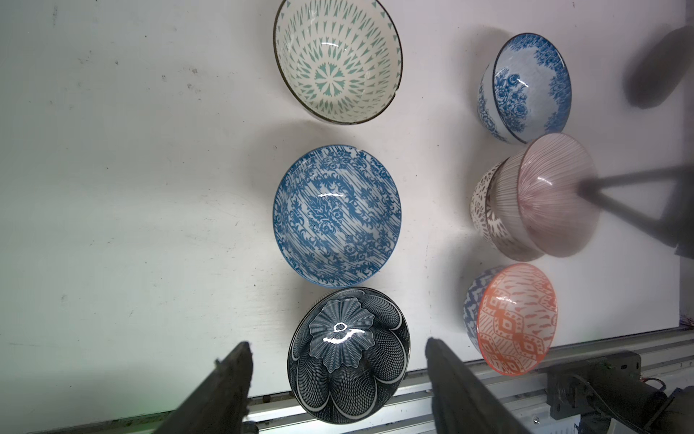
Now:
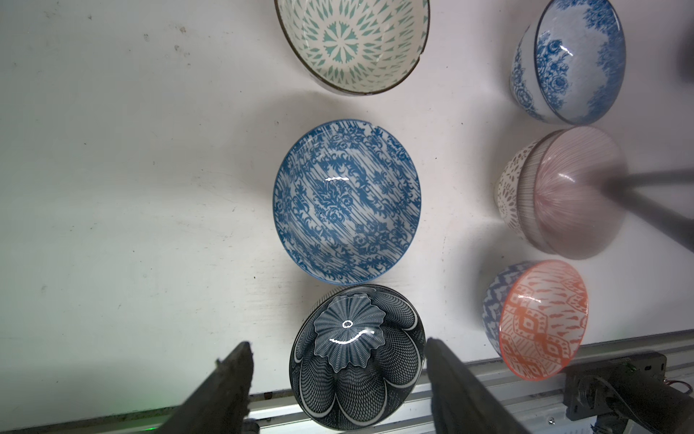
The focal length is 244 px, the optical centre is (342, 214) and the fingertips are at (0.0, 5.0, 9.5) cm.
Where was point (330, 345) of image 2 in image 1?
[324, 347]
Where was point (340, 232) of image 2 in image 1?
[332, 242]
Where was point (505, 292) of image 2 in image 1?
[480, 293]
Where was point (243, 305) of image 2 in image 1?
[244, 311]
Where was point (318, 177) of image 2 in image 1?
[312, 193]
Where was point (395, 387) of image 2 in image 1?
[384, 383]
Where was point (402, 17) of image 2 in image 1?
[381, 60]
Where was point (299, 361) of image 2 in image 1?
[296, 359]
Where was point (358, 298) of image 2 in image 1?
[349, 302]
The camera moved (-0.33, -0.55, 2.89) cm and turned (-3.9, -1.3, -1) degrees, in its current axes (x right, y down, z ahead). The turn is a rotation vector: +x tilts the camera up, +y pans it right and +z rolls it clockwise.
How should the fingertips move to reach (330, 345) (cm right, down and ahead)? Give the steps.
Same point in image 1: (324, 347)
Lens distortion: small
Corrected for the turn = (324, 347) rotated by (3.9, 1.3, 1) degrees = (328, 326)
Shift in y = 326 - 345 = -19 px
Pixels from centre = 326 - 214 = 112 px
Depth = (focal length * move down - pixels from centre * move ahead) / shift = (244 * (-0.55) - 112 * 2.89) / (-19) = (-134.2 - 323.68) / (-19) = -457.88 / (-19) = 24.1 cm
Right of the camera ~ -1.2 cm
Down from the camera ~ 12.2 cm
Offset = (right, down, depth) - fingertips = (-1.2, 12.2, 24.1) - (0.0, 5.0, 9.5) = (-1.2, 7.2, 14.6) cm
Between the fingers? no
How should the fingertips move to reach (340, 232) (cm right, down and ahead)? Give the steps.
Same point in image 1: (332, 242)
Lens distortion: small
Corrected for the turn = (332, 242) rotated by (3.9, 1.3, 1) degrees = (337, 225)
Shift in y = 225 - 232 = -7 px, too small to triangulate
Depth by eye ~ 23.1 cm
Right of the camera = (x - centre x) * depth / focal length = (340 - 342) * 23.1 / 244 = -0.2 cm
Down from the camera = (y - centre y) * depth / focal length = (232 - 214) * 23.1 / 244 = 1.7 cm
Offset = (right, down, depth) - fingertips = (-0.2, 1.7, 23.1) - (0.0, 5.0, 9.5) = (-0.2, -3.3, 13.6) cm
Between the fingers? no
